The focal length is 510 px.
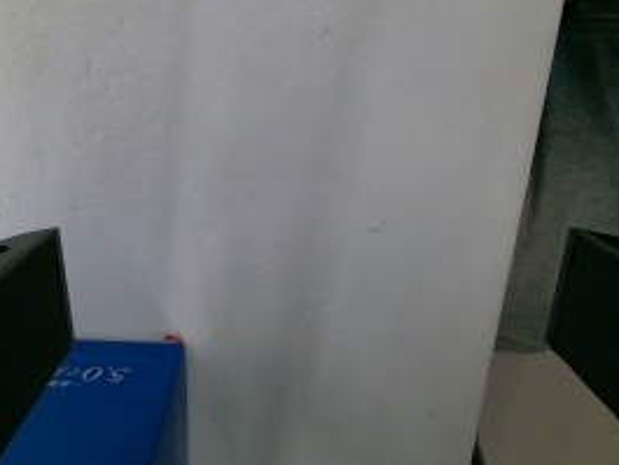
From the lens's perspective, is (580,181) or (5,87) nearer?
(5,87)

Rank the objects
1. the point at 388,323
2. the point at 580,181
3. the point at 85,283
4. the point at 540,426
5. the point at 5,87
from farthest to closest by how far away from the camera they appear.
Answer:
the point at 540,426
the point at 580,181
the point at 388,323
the point at 85,283
the point at 5,87

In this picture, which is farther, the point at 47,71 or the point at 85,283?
the point at 85,283

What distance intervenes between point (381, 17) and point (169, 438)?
0.588 feet

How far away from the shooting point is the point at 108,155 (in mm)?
204

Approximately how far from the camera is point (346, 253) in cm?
22.8

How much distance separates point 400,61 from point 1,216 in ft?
0.586

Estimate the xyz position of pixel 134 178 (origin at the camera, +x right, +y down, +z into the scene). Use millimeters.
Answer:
(-74, -23, 208)

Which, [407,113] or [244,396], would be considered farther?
[244,396]

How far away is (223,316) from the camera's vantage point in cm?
23.1

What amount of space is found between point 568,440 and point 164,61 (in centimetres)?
109.7

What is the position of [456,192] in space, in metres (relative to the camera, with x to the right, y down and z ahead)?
(0.062, -0.017, 0.224)

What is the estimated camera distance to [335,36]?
0.654 feet

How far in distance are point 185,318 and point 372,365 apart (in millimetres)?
92

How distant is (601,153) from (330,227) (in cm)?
21.7

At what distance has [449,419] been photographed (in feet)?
0.857

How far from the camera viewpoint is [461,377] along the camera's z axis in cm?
25.4

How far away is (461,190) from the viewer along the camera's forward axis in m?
0.224

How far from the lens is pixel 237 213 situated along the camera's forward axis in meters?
0.217

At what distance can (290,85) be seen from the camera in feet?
0.666

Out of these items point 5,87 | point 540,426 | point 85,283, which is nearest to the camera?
point 5,87

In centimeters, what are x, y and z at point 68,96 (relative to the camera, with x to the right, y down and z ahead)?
(-9.6, -5.4, 19.5)

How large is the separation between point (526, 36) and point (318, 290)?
0.134m
